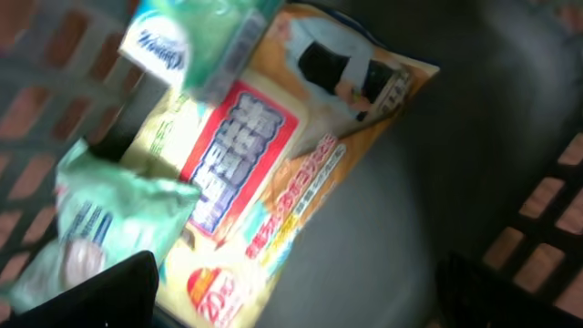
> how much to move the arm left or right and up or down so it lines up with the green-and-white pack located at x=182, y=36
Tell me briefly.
You'd go 4.5 cm to the left and 6.6 cm up.
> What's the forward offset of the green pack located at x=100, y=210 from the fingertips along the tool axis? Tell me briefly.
Approx. 5.3 cm.
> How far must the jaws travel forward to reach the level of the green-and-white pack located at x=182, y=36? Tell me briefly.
6.1 cm forward.
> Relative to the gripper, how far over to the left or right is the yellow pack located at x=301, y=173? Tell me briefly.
0.5 cm to the right.
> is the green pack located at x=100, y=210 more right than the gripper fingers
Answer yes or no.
no
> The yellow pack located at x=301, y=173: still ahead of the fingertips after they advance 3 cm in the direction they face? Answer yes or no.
yes
